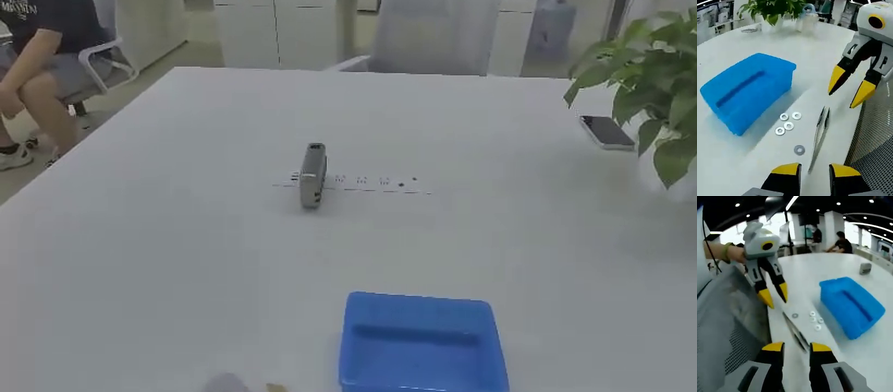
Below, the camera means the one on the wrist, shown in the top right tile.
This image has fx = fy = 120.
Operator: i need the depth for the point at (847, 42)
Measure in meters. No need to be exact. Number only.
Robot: 0.64
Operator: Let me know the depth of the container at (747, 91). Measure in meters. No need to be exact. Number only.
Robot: 0.24
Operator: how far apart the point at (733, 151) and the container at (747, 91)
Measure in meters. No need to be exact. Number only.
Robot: 0.13
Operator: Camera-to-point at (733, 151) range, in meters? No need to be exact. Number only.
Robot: 0.15
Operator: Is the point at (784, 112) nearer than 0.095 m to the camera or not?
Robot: no
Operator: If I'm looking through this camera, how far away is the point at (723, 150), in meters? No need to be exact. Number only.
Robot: 0.15
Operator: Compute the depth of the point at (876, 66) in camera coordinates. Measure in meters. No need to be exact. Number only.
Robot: 0.14
